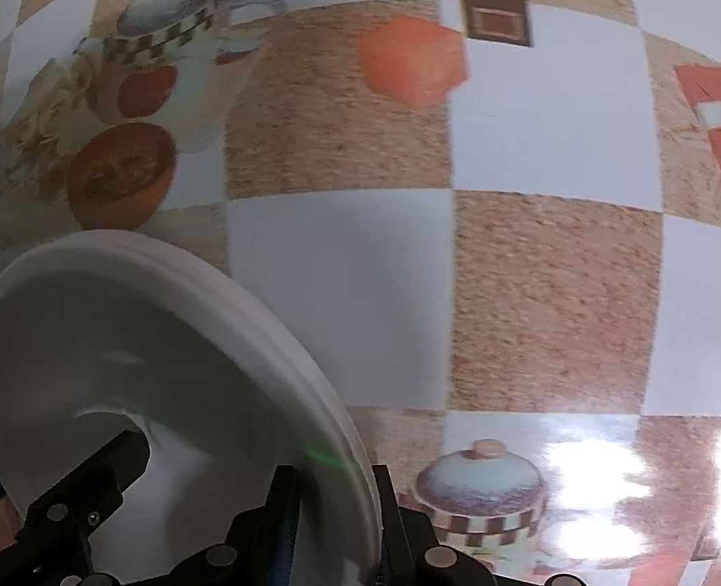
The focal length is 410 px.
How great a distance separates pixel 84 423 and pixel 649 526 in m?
0.22

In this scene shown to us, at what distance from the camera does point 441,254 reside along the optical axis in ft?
0.38

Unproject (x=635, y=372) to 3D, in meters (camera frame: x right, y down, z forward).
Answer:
(0.091, 0.021, 0.112)

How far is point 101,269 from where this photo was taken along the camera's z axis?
6.9 centimetres

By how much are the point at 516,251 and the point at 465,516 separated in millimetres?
92

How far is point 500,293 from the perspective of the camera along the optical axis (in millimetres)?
116

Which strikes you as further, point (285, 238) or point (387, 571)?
point (285, 238)

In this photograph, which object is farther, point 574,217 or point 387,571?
point 574,217

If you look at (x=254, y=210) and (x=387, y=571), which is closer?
(x=387, y=571)

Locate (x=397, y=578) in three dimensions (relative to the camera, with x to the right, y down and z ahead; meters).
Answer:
(0.008, 0.052, 0.063)

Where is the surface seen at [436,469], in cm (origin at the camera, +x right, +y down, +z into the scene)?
(2.6, 5.8, 12.8)

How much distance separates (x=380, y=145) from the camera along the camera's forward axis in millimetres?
113

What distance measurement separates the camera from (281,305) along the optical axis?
4.93 inches

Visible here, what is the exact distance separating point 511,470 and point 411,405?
43mm

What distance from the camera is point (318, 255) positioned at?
122 millimetres

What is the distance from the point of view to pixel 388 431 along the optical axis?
0.420 ft

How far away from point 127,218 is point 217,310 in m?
0.09

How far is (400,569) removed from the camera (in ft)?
0.21

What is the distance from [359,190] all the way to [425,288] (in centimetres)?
3.4

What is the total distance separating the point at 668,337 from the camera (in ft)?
0.35

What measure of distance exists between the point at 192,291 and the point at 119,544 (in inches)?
4.67
